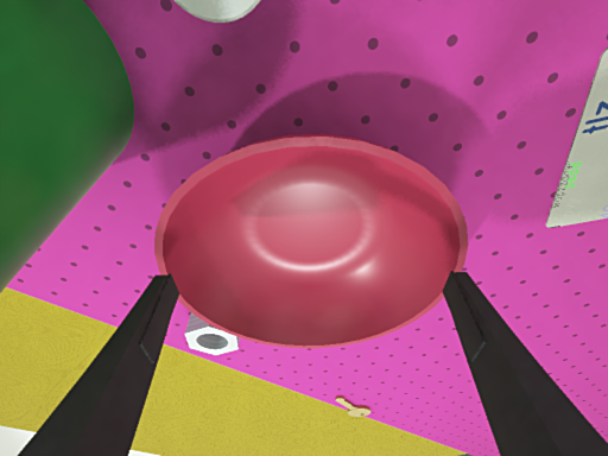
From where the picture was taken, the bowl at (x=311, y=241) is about 164 mm away.
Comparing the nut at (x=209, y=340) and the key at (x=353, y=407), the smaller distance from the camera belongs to the nut.
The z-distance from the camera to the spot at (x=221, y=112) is 122 mm.
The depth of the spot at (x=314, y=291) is 181 mm.
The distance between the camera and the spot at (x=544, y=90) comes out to 117 mm.
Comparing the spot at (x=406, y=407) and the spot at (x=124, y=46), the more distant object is the spot at (x=406, y=407).
